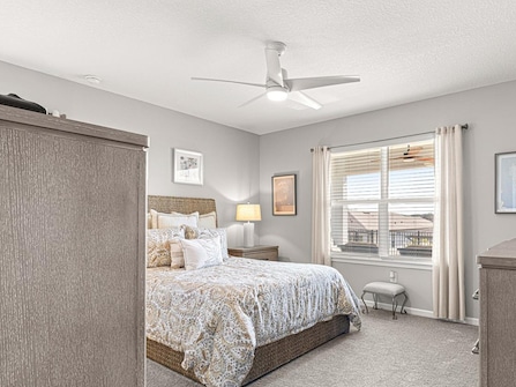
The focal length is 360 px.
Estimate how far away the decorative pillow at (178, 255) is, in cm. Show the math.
Opposite edges: (176, 241), (177, 268)
Physical size ≈ 27.2 cm
Size in pixels = √((177 - 176)² + (268 - 241)²) = 27 px
Depth = focal length × physical size / size in pixels = 360 × 27.2 / 27 = 362.7 cm
